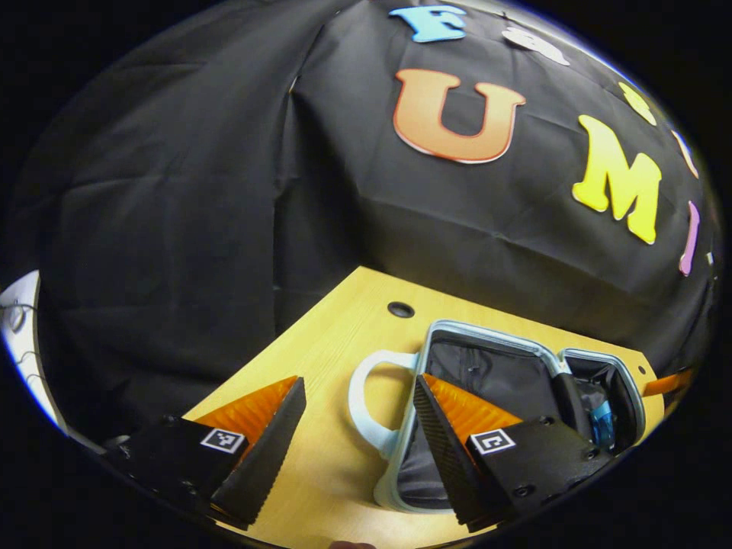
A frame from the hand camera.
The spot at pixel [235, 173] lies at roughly 0.429 metres from the camera.
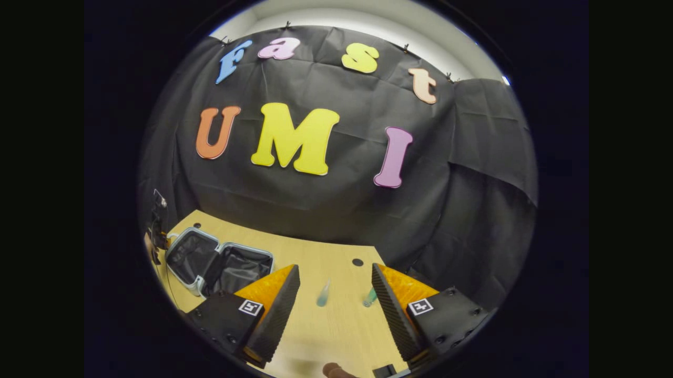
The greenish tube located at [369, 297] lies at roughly 0.489 metres from the camera.
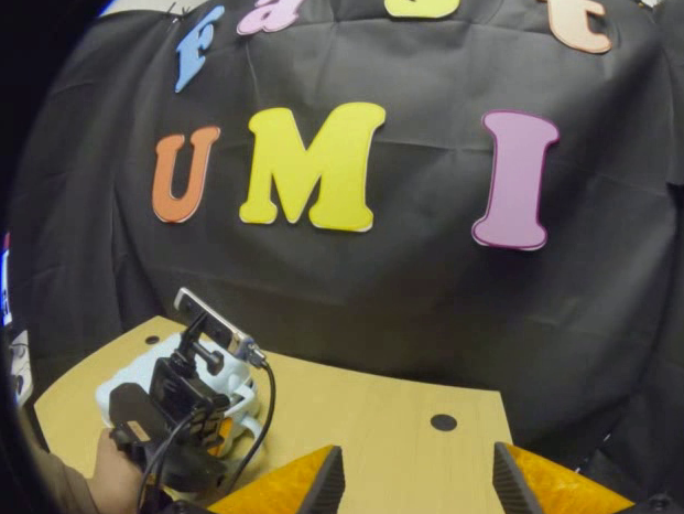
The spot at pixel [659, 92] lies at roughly 0.563 metres from the camera.
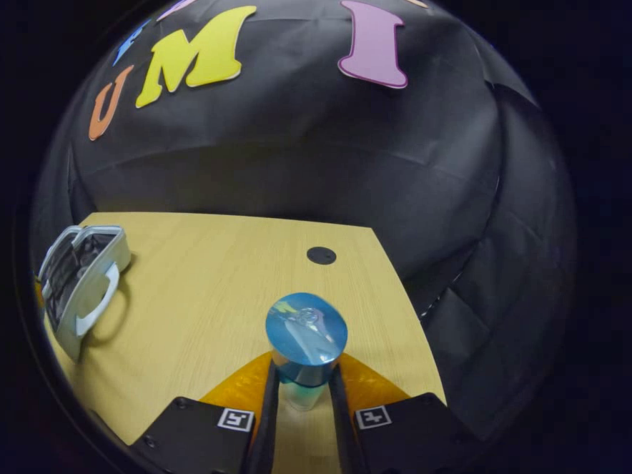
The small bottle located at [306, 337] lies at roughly 0.087 metres from the camera.
